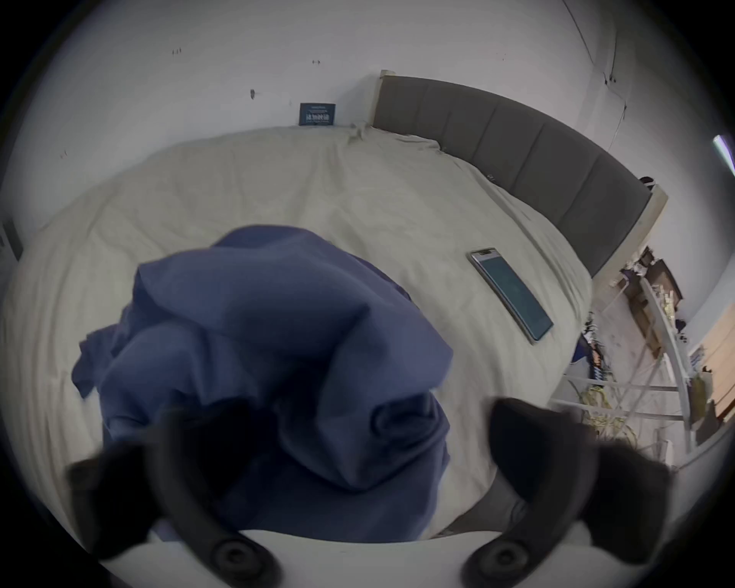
1. Any idea how far the spot at pixel (529, 375) is from the spot at pixel (320, 151), in centimetres?
59.9 cm
2. Which is further off, the spot at pixel (320, 151) or the spot at pixel (559, 320)?
the spot at pixel (320, 151)
3. depth check: the spot at pixel (455, 134) vs the spot at pixel (516, 223), which is farther
the spot at pixel (455, 134)
4. what is distance of the spot at pixel (425, 142) to the camera
I need it in centimetres.
61.0 cm
5. please estimate depth for the spot at pixel (493, 347)
I need it in centimetres.
21.5 cm
6. Say the depth of the spot at pixel (529, 375). I need it in centimetres.
20.4 cm
7. Using depth, how far is the spot at pixel (516, 223) from the spot at pixel (493, 347), in centimetres?
37.1 cm
